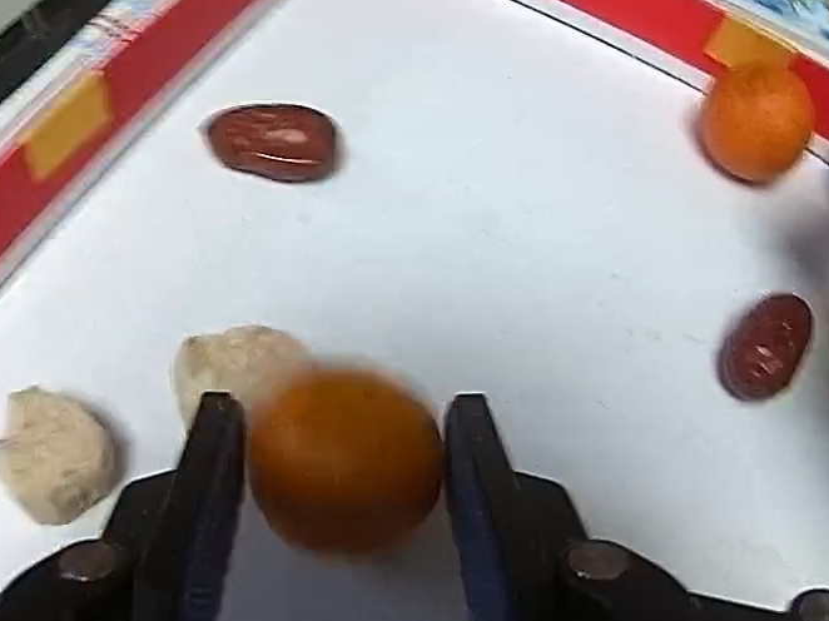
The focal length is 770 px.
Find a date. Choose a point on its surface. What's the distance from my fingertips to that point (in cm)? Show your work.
Where the fingertips would meet: at (342, 417), depth: about 13.1 cm
Date: at (274, 142), depth: about 16.5 cm
Forward = object depth - fingertip depth = 16.5 - 13.1 = 3.4 cm
Right of the fingertips: about -1.4 cm
Down from the fingertips: about -5.0 cm
Distance = sqrt(forward^2 + right^2 + down^2) = sqrt(3.4^2 + (-1.4)^2 + (-5.0)^2) = 6.2 cm
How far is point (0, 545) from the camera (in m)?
0.118
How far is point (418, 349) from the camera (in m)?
0.150
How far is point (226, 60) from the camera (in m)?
0.192
